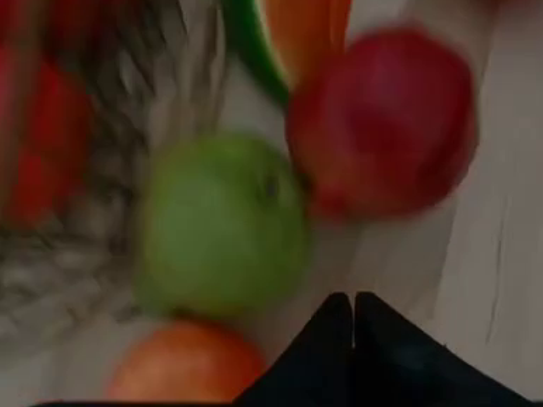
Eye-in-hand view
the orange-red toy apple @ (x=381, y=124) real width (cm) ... 7.8
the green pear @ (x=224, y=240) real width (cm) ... 6.6
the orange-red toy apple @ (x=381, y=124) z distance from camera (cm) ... 17.4
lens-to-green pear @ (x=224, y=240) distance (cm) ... 17.0
